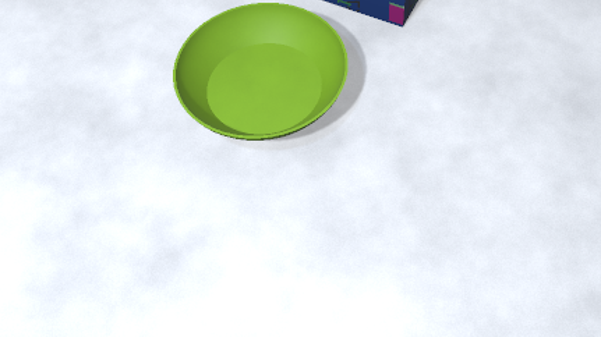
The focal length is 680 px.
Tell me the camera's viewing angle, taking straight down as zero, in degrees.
31
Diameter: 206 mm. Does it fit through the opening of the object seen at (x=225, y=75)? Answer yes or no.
no
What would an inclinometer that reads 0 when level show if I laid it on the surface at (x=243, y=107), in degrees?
0
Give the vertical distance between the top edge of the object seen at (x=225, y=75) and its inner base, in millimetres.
21
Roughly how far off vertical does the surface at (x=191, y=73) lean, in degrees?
38
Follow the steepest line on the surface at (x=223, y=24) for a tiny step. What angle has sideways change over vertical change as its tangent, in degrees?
30
